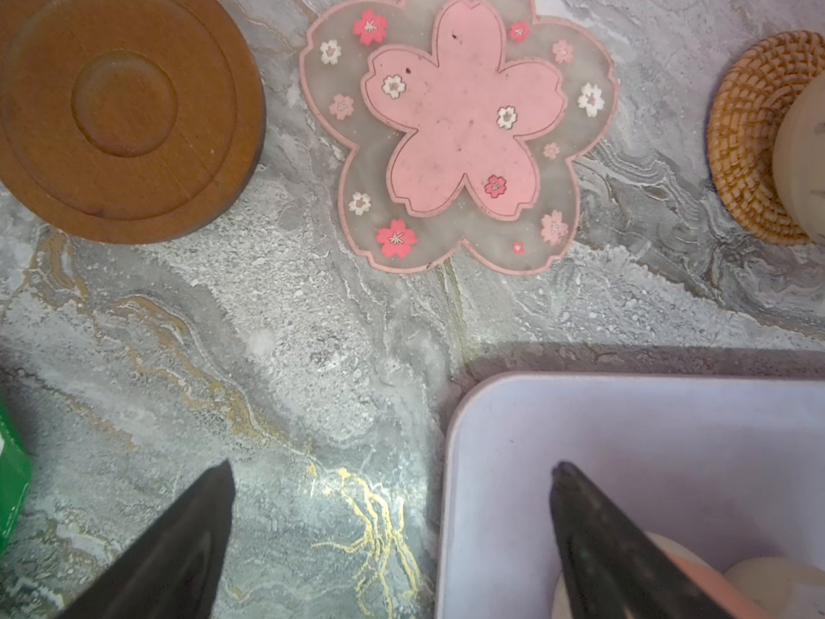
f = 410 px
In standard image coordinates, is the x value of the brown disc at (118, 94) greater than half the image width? no
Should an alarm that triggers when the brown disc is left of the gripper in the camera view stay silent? no
